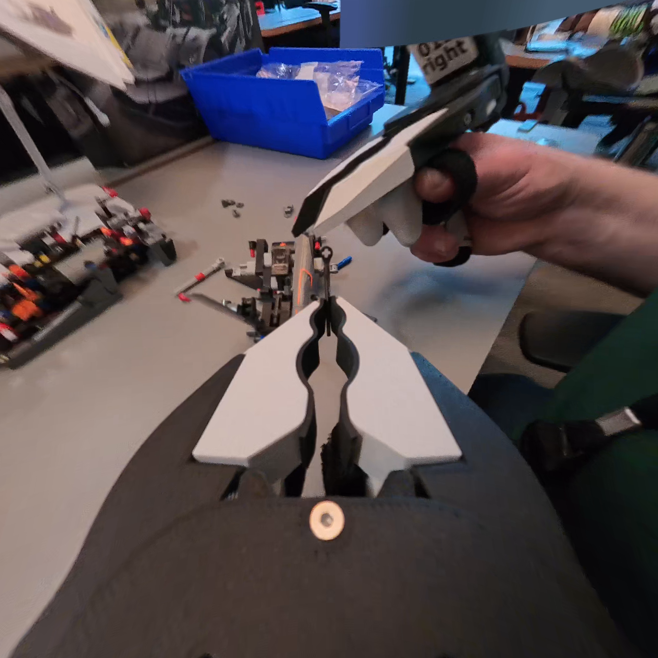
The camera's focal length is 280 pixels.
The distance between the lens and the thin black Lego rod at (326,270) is 6.3 inches.
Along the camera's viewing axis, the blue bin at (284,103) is 16.2 inches out.
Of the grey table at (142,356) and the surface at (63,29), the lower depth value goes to the grey table at (142,356).
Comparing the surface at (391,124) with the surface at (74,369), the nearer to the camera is the surface at (391,124).
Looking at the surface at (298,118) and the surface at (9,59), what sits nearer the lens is the surface at (9,59).
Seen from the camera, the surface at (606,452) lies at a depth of 5.3 inches.
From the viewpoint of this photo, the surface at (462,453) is 2.5 inches away.
